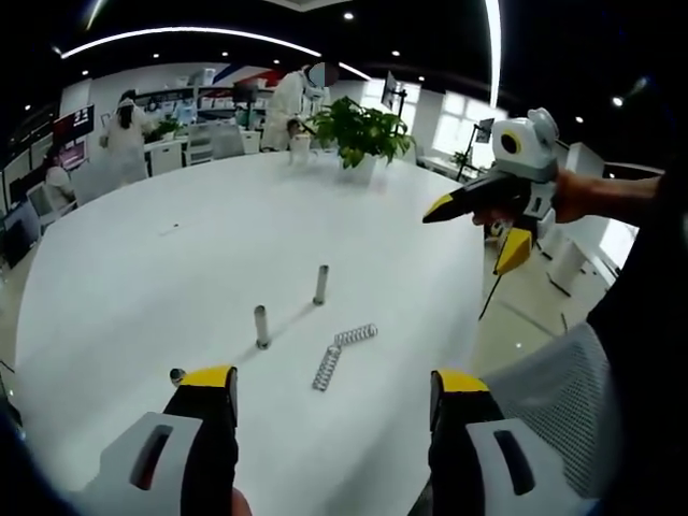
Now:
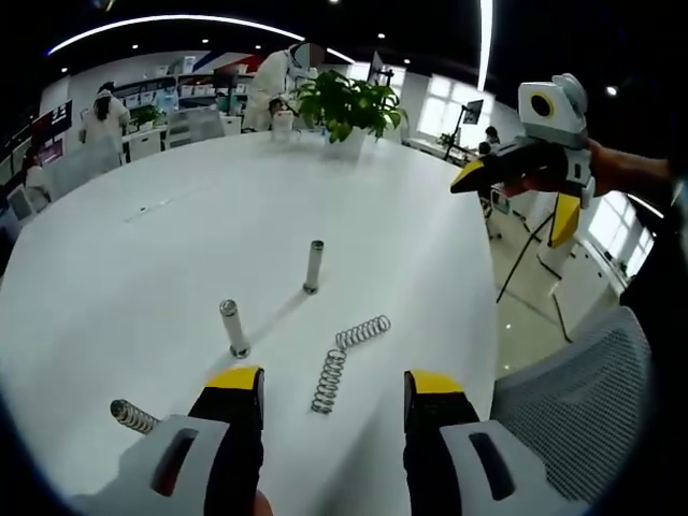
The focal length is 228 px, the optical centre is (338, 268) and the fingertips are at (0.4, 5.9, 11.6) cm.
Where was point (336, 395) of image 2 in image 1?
[330, 379]
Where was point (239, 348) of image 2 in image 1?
[263, 342]
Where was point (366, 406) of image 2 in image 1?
[357, 394]
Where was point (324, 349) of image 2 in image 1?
[325, 346]
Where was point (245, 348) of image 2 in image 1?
[267, 342]
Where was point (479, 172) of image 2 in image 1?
[450, 205]
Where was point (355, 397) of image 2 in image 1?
[347, 385]
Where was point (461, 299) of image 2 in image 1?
[445, 315]
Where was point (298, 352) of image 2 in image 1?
[306, 347]
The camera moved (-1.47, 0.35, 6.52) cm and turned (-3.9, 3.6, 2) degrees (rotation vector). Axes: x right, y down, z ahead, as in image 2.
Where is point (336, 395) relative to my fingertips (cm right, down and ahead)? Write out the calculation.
Same point in image 1: (330, 379)
Lens distortion: noticeable, but triangulation still works here
Without the rotation = (330, 379) rotated by (3.9, -3.6, -2) degrees = (320, 361)
Shift in y = 361 − 395 = -34 px
Pixels from centre = 361 − 268 = 93 px
Depth = (focal length × move down − pixels from centre × move ahead) / shift = (228 × 0.35 − 93 × 6.52) / (-34) = (79.8 − 606.36) / (-34) = -526.56 / (-34) = 15.5 cm
Right of the camera ≈ -0.1 cm
Down from the camera ≈ 9.8 cm
Offset = (right, down, depth) − fingertips = (-0.1, 9.8, 15.5) − (0.4, 5.9, 11.6) = (-0.5, 3.9, 3.9) cm
Between the fingers? no
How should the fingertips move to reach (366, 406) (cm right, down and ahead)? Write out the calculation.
Same point in image 1: (357, 394)
Lens distortion: too large to triangulate
Estimated depth ≈ 14.9 cm
Right of the camera ≈ 2.1 cm
Down from the camera ≈ 10.6 cm
Offset = (right, down, depth) − fingertips = (2.1, 10.6, 14.9) − (0.4, 5.9, 11.6) = (1.7, 4.7, 3.3) cm
Between the fingers? no
